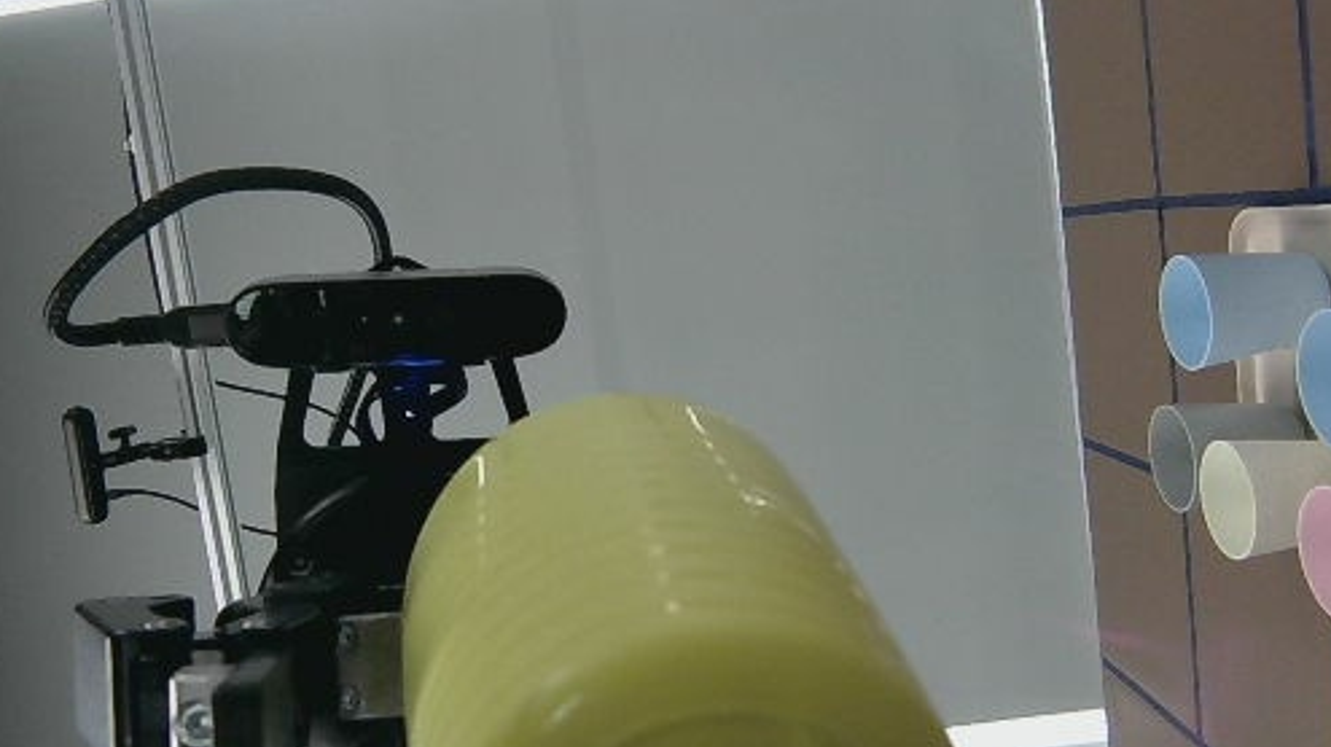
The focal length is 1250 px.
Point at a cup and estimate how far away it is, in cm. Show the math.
Position in the image: (1224, 307)
Endpoints: (1244, 253), (1248, 352)
Size in the image = sqrt((1248 - 1244)**2 + (352 - 253)**2) = 99 px
Real size ~ 6.4 cm
Depth = focal length * real size / size in the image = 1250 * 6.4 / 99 = 80.8 cm
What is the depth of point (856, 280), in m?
2.187
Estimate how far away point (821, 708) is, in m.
0.119
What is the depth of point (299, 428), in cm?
32.1
